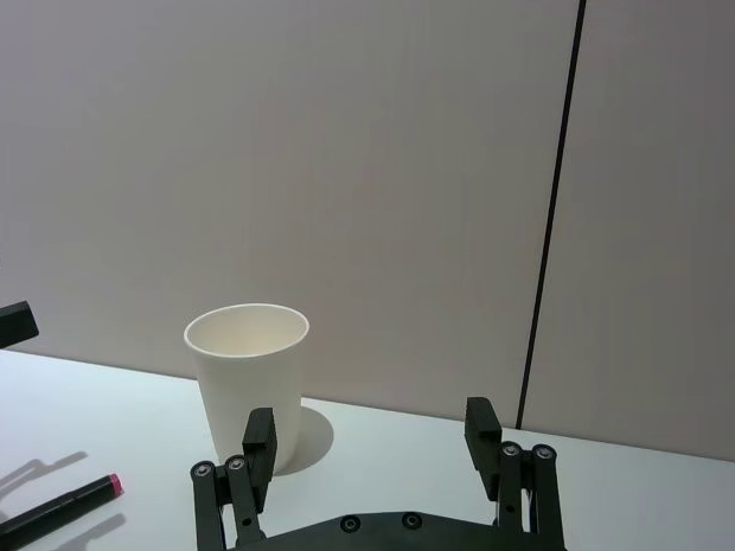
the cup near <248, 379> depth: 31.5 cm.
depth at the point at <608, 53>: 31.2 cm.
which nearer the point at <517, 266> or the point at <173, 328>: The point at <517, 266>.
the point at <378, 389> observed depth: 43.3 cm.
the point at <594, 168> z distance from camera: 33.7 cm.
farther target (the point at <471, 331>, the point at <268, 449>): The point at <471, 331>.
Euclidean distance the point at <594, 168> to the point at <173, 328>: 40.2 cm.
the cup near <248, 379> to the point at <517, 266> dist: 22.1 cm.
